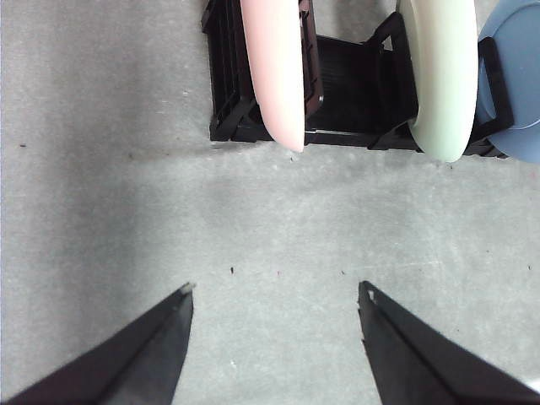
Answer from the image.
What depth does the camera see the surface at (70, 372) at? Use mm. 76 mm
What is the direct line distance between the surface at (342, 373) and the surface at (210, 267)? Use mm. 155 mm
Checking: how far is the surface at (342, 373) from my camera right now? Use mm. 347 mm
